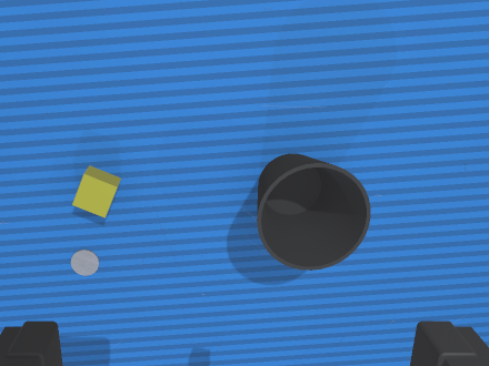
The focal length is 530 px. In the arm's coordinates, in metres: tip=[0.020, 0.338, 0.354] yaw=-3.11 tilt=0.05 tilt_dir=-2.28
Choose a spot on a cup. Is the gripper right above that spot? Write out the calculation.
Cup: pixel (310, 212)
Going straight down, the gripper lands at: (200, 136)
Offset right in the picture ≈ 0.096 m
Offset up in the picture ≈ -0.065 m
Picture right, in the arm's axes = (cos(yaw), sin(yaw)) = (cos(-3.11), sin(-3.11)) = (-1.000, -0.032)
Picture up, in the arm's axes = (-sin(yaw), cos(yaw)) = (0.032, -1.000)
Move = offset right * picture right + offset up * picture up = 0.096 * (-1.000, -0.032) + (-0.065) * (0.032, -1.000) = (-0.098, 0.062) m
Target = tip + move = (0.020, 0.338) + (-0.098, 0.062) = (-0.078, 0.400) m
Distance to move = sqrt((-0.098)^2 + 0.062^2) = 0.116 m
Lined up (within 0.02 m)? 0.116 >= 0.02, so no
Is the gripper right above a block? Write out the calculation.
Block: pixel (96, 191)
Going straight down, the gripper lands at: (200, 136)
Offset right in the picture ≈ -0.087 m
Offset up in the picture ≈ -0.038 m
Picture right, in the arm's axes = (cos(yaw), sin(yaw)) = (cos(-3.11), sin(-3.11)) = (-1.000, -0.032)
Picture up, in the arm's axes = (-sin(yaw), cos(yaw)) = (0.032, -1.000)
Move = offset right * picture right + offset up * picture up = -0.087 * (-1.000, -0.032) + (-0.038) * (0.032, -1.000) = (0.086, 0.041) m
Target = tip + move = (0.020, 0.338) + (0.086, 0.041) = (0.106, 0.379) m
Distance to move = sqrt(0.086^2 + 0.041^2) = 0.095 m
Lined up (within 0.02 m)? 0.095 >= 0.02, so no
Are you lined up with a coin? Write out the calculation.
Coin: pixel (85, 262)
Going straight down, the gripper lands at: (200, 136)
Offset right in the picture ≈ -0.107 m
Offset up in the picture ≈ -0.115 m
Picture right, in the arm's axes = (cos(yaw), sin(yaw)) = (cos(-3.11), sin(-3.11)) = (-1.000, -0.032)
Picture up, in the arm's axes = (-sin(yaw), cos(yaw)) = (0.032, -1.000)
Move = offset right * picture right + offset up * picture up = -0.107 * (-1.000, -0.032) + (-0.115) * (0.032, -1.000) = (0.103, 0.118) m
Target = tip + move = (0.020, 0.338) + (0.103, 0.118) = (0.123, 0.456) m
Distance to move = sqrt(0.103^2 + 0.118^2) = 0.157 m
Lined up (within 0.02 m)? 0.157 >= 0.02, so no
